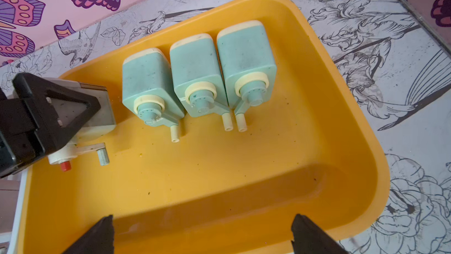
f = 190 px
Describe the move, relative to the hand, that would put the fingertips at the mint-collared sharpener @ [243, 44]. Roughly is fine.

You'd move 4 centimetres to the right, 7 centimetres up and 15 centimetres forward.

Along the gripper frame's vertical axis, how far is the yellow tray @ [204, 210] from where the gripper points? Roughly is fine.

In the end effector's frame, the vertical correction needed to align with the yellow tray @ [204, 210] is 10 centimetres down.

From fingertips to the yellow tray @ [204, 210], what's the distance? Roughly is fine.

Estimated at 14 centimetres.

